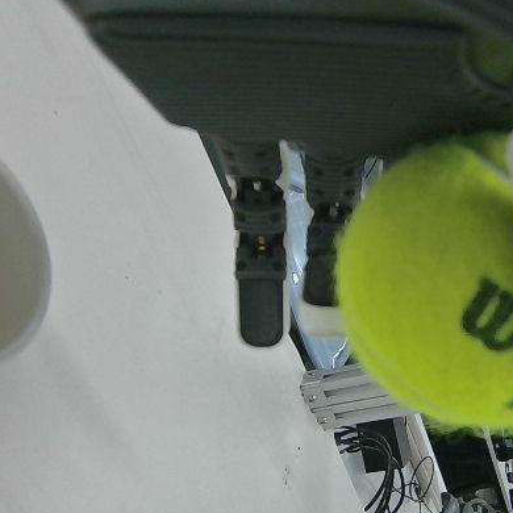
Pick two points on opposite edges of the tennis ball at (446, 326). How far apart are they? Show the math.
Real size ≈ 4.9 cm
Endpoints: (408, 154), (470, 430)
Size in the image = √((470 - 408)² + (430 - 154)²) = 283 px
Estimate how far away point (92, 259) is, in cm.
39.5
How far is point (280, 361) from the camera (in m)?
0.64
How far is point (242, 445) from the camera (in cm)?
52.3
